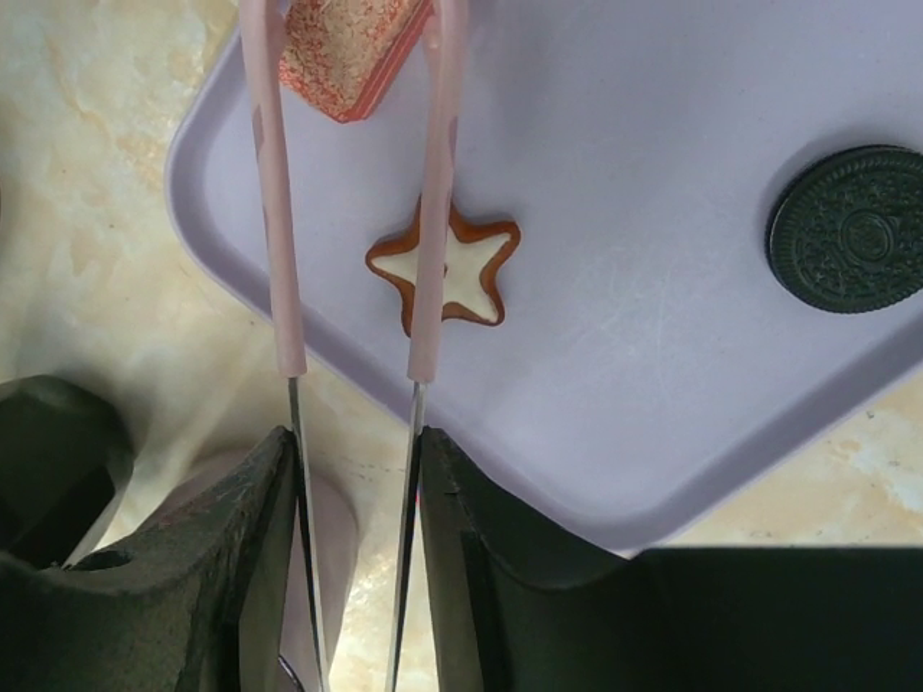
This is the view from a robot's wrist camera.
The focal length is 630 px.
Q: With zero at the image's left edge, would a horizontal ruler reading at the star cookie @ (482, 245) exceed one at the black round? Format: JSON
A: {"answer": "no"}
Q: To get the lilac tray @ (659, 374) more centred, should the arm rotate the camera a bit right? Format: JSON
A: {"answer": "yes"}
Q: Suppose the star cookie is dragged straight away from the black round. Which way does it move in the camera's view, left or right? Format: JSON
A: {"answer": "left"}
